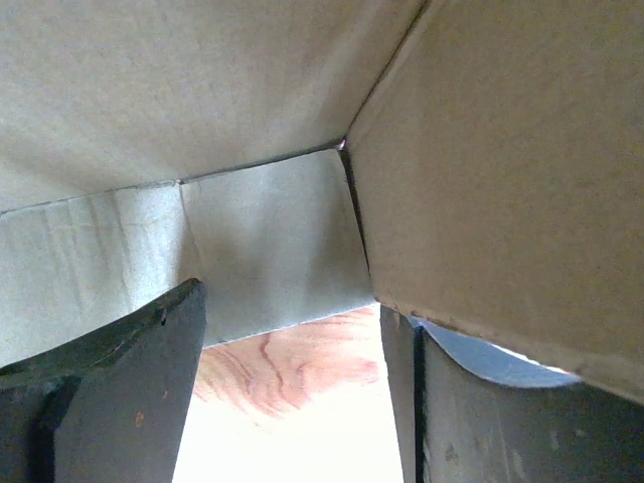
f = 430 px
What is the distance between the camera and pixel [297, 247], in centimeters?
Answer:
It's about 15.3 centimetres away.
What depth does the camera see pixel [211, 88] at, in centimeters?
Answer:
Depth: 9.5 centimetres.
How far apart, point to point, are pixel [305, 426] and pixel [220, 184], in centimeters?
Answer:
The distance is about 9.4 centimetres.
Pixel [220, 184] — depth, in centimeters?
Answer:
The camera is 14.9 centimetres from pixel [220, 184].
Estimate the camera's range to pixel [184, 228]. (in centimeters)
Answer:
Depth: 14.9 centimetres.
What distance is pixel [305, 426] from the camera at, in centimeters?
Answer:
16.0 centimetres.
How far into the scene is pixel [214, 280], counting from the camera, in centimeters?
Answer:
15.1 centimetres.
